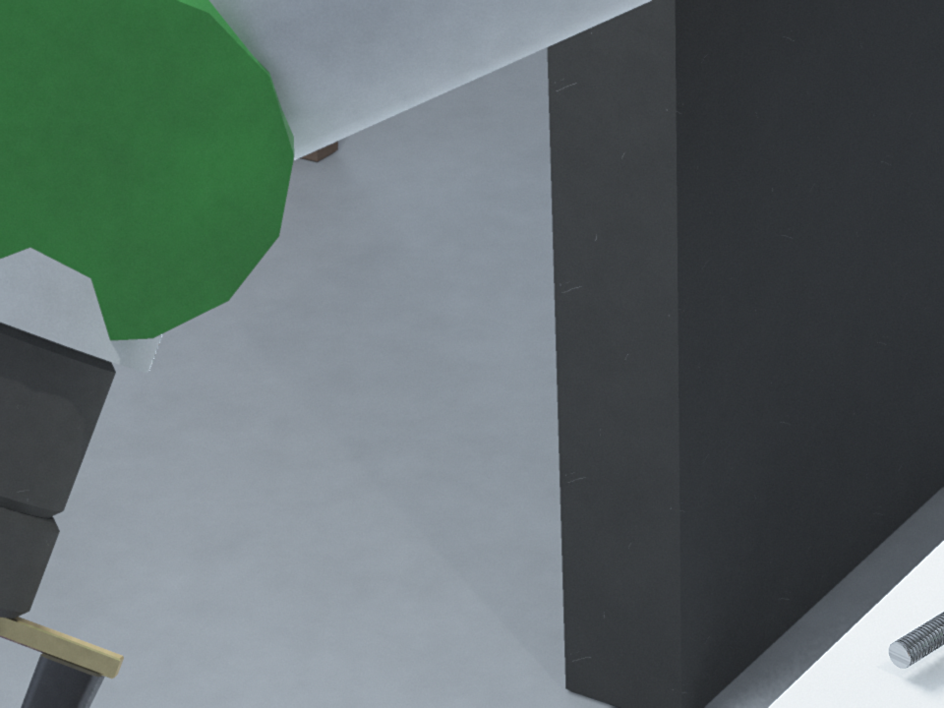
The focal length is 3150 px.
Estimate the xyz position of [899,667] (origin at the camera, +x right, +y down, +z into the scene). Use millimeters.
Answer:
(173, 127, 1276)

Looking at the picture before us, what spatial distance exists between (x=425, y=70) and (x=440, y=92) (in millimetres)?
23

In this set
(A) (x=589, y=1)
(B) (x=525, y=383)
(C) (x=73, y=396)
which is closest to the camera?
(A) (x=589, y=1)

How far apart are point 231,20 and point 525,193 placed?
9.040ft

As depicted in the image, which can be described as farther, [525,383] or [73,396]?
[525,383]

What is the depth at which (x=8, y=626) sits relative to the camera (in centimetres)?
86.2

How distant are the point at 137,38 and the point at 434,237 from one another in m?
2.660

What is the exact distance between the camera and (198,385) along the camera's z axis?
3.165 m

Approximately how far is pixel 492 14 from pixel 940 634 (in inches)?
21.96

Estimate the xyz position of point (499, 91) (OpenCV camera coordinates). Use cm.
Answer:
(3.3, -32.0, 383.6)

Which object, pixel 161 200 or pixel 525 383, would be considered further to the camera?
pixel 525 383

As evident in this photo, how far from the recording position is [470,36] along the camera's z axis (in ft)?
2.639

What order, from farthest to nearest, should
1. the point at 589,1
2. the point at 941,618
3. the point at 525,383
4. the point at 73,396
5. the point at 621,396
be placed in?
the point at 525,383 > the point at 621,396 > the point at 941,618 > the point at 73,396 > the point at 589,1

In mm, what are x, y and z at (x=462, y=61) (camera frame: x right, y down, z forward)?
(-2, -76, 814)

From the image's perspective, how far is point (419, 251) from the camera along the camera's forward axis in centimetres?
343.3

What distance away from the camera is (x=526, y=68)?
3902mm

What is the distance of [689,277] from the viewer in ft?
7.900

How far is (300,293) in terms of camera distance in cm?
334.8

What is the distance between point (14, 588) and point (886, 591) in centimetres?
197.7

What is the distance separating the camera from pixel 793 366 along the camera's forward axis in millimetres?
2594

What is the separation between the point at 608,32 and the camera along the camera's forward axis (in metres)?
2.337

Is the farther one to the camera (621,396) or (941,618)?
(621,396)

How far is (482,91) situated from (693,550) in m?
1.412
